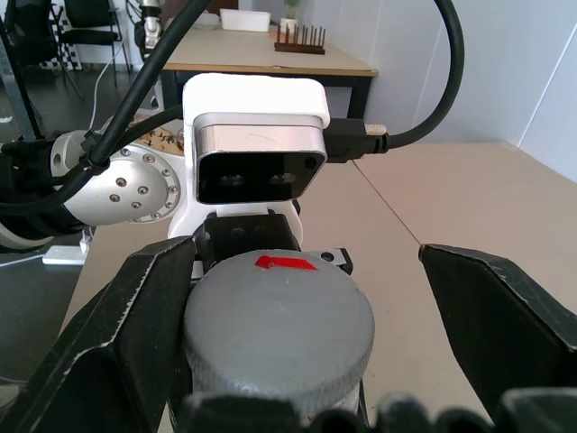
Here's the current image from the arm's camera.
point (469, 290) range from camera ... 8 cm.
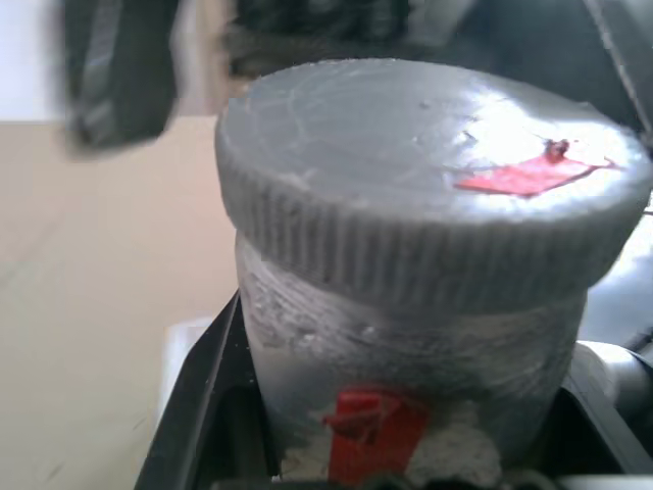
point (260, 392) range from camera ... 6 cm.
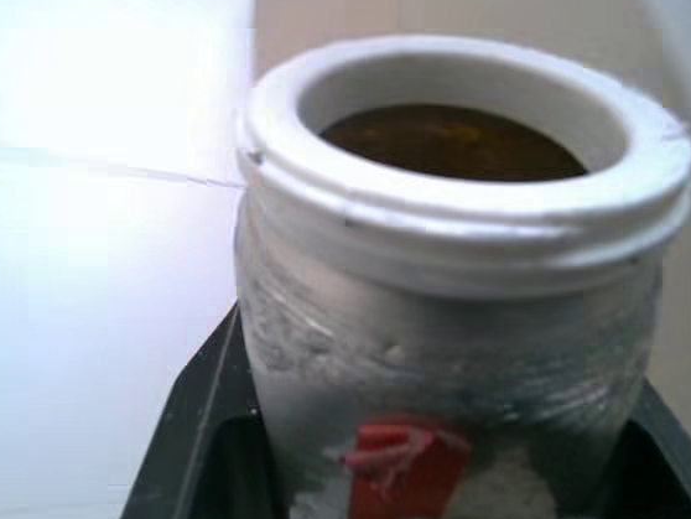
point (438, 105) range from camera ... 6 cm.
